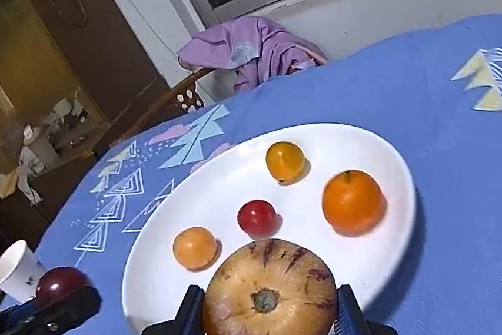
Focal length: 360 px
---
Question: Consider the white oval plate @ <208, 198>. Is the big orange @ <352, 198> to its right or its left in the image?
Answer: right

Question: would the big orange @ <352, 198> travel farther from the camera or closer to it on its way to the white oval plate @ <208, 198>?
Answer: farther

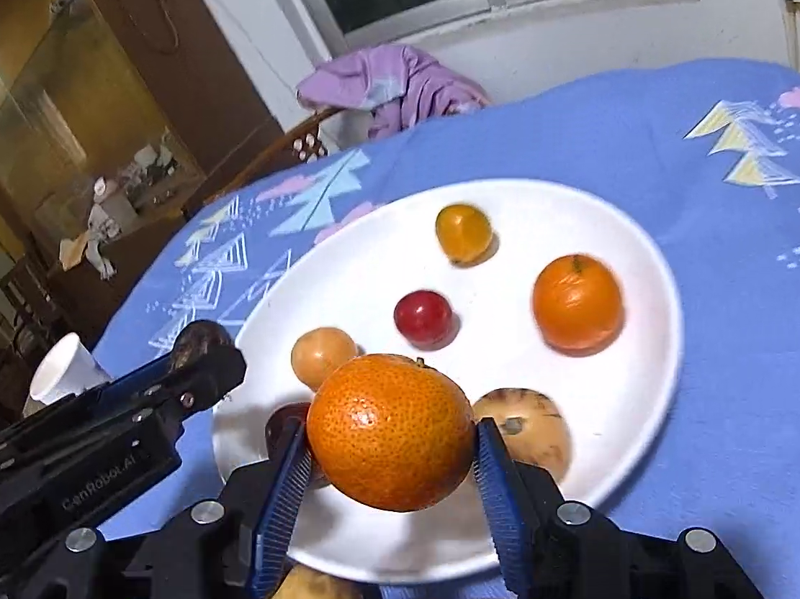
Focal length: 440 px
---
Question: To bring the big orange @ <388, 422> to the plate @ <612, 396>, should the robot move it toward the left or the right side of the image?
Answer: right

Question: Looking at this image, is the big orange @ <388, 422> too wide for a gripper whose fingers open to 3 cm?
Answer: yes

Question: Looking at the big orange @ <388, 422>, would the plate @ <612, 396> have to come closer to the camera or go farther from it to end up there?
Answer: closer

